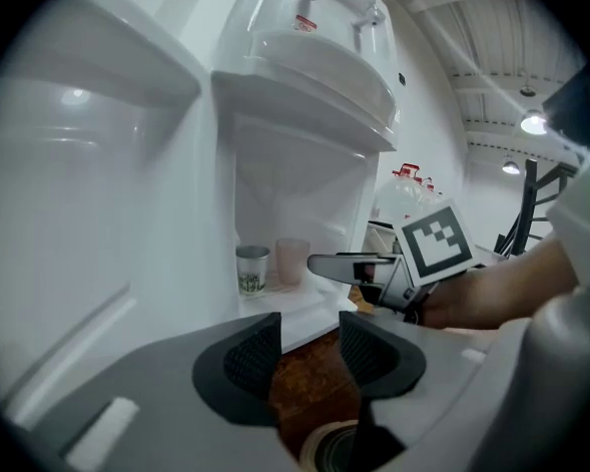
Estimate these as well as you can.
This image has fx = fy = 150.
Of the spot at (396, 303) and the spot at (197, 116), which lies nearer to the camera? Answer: spot at (197, 116)
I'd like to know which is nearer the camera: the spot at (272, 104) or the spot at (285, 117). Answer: spot at (272, 104)
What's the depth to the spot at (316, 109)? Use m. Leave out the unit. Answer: 0.143
